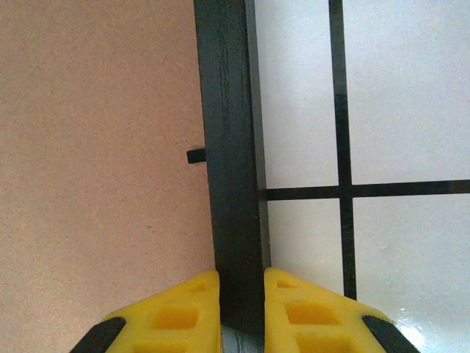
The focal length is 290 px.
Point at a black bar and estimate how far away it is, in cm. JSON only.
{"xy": [225, 38], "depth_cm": 8.0}
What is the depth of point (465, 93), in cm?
7.9
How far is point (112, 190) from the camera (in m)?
0.112
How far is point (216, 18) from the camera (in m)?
0.079
